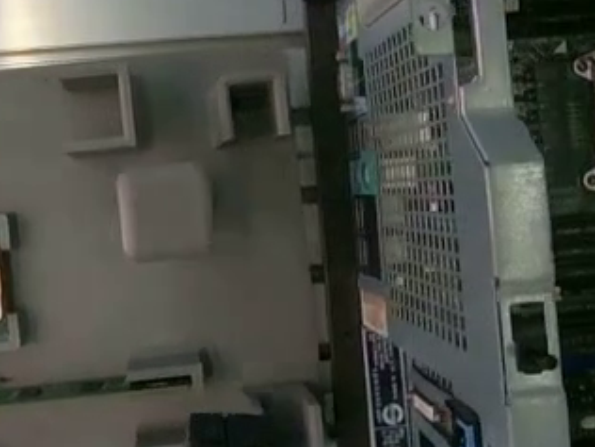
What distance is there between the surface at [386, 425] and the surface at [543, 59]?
Approximately 19.4 centimeters.
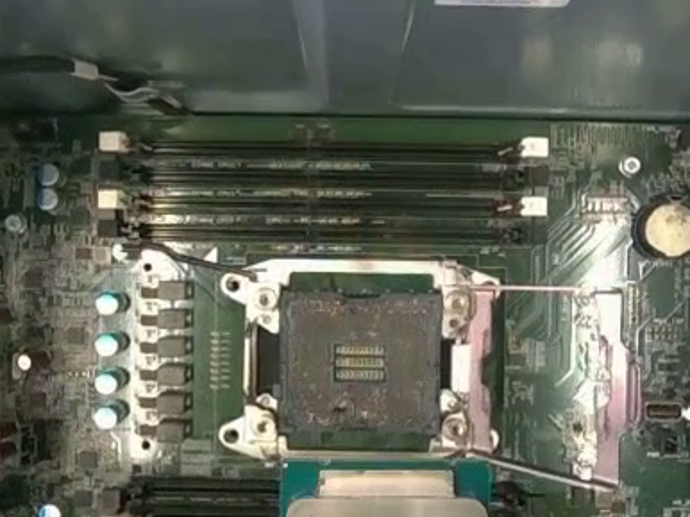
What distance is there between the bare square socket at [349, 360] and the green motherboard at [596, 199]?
Approximately 11.0 centimeters.
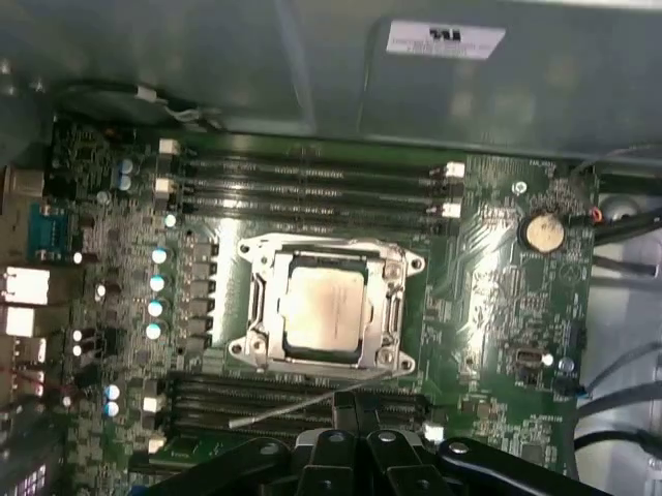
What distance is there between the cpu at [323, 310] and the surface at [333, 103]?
Approximately 10.6 centimeters.
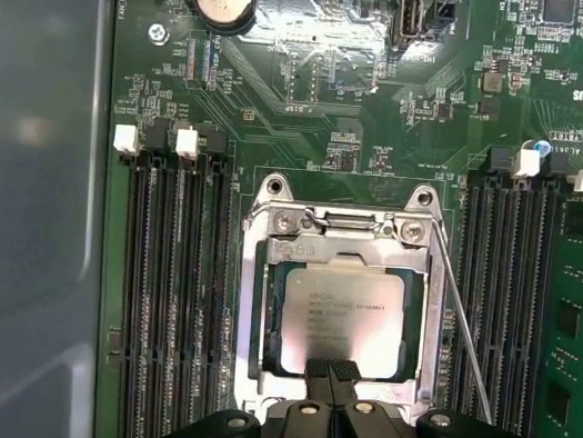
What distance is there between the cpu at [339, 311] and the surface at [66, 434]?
Approximately 11.1 centimeters.
